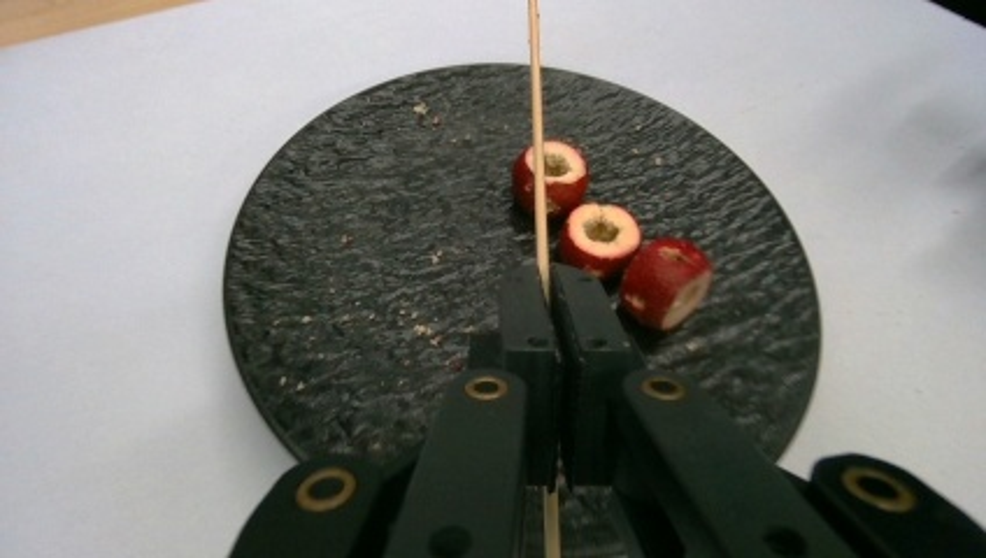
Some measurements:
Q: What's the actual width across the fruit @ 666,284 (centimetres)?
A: Maybe 3.1 cm.
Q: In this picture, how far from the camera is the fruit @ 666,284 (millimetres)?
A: Maybe 162 mm.
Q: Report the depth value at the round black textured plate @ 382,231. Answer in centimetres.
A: 19.1 cm or so.
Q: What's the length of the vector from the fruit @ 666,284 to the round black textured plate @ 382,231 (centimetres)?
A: Roughly 10.4 cm in a straight line.
